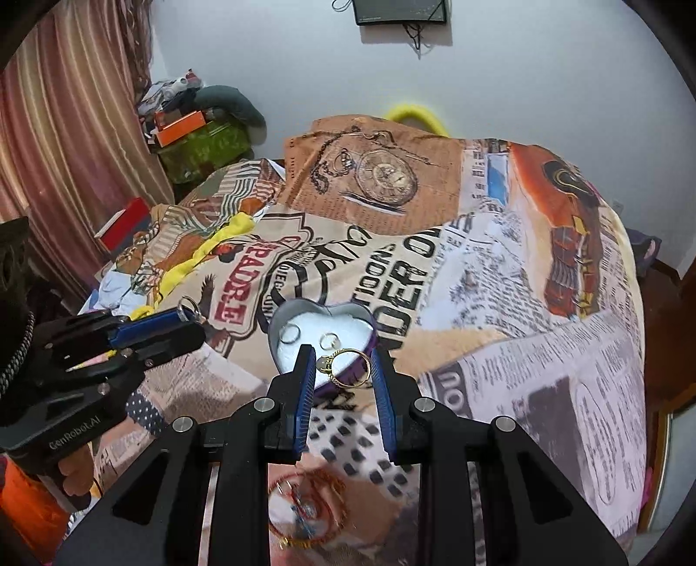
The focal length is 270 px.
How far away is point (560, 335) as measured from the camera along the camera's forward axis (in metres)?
0.202

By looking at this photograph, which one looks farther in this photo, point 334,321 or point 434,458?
point 334,321

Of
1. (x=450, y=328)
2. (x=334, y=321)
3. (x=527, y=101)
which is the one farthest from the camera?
(x=527, y=101)

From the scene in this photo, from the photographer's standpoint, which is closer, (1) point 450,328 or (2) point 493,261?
(1) point 450,328

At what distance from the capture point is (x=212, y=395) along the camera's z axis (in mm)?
234

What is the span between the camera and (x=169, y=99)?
1013 mm

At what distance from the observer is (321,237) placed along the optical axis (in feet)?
1.542

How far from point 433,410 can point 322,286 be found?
0.769ft

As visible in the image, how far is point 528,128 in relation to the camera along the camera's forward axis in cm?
82.9

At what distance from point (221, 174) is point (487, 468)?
119.8cm

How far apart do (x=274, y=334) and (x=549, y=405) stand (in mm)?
260

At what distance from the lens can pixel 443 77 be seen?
2.781 ft

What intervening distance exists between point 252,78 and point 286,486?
5.708 ft

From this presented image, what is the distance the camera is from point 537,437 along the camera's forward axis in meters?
0.144

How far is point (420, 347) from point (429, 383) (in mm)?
51

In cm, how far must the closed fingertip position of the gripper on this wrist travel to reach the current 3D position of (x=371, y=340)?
10.1

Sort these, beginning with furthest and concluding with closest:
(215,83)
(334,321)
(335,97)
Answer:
(215,83)
(335,97)
(334,321)

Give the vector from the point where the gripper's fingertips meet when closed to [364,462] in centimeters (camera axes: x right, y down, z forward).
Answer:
(1.5, 8.0, 2.3)

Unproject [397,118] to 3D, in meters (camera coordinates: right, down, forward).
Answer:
(0.276, -0.808, 1.081)

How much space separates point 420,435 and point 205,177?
1.312m

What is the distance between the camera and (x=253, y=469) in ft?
0.173

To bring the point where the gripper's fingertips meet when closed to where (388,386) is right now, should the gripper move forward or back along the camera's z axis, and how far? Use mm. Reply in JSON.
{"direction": "back", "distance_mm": 40}

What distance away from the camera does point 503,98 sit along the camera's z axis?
78.8cm

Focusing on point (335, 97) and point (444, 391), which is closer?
point (444, 391)

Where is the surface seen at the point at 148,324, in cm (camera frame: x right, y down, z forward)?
(-11.6, 2.2, 13.2)

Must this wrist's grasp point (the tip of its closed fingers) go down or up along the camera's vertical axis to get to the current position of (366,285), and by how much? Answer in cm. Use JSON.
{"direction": "up", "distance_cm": 3.9}

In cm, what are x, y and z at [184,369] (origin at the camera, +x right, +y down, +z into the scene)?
(-17.3, 9.1, 25.4)
